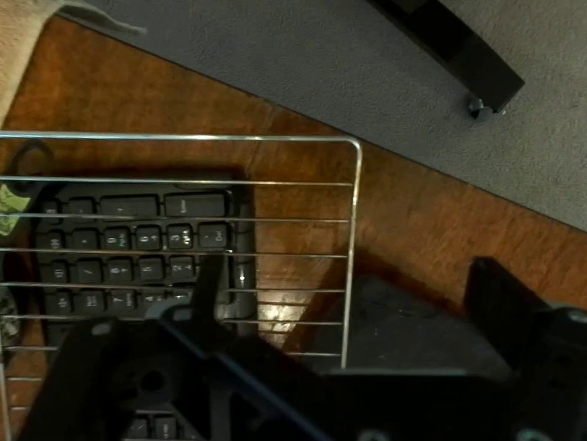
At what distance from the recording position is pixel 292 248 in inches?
11.50

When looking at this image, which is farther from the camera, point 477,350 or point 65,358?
point 477,350

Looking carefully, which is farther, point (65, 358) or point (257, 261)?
point (257, 261)

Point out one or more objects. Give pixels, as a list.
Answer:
- shiny metal wire rack [352,245]

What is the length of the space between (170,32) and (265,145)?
9.4 cm

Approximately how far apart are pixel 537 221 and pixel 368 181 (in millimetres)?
106

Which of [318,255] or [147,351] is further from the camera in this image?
[318,255]

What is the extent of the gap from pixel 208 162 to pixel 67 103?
9.5 centimetres

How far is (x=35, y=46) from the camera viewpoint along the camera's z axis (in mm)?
262

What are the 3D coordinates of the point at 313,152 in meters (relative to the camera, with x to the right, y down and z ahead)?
(0.012, -0.042, 0.279)

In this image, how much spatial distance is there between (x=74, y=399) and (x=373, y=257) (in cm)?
23.2

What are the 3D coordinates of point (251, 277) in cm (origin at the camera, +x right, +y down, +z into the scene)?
(-2.7, 3.7, 28.6)

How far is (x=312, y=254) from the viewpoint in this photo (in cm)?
29.3

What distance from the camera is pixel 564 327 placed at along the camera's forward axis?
114 millimetres

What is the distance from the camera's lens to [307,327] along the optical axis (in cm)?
29.9

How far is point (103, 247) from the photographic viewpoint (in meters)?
0.268

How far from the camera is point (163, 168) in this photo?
279 millimetres

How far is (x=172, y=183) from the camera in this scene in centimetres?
26.5
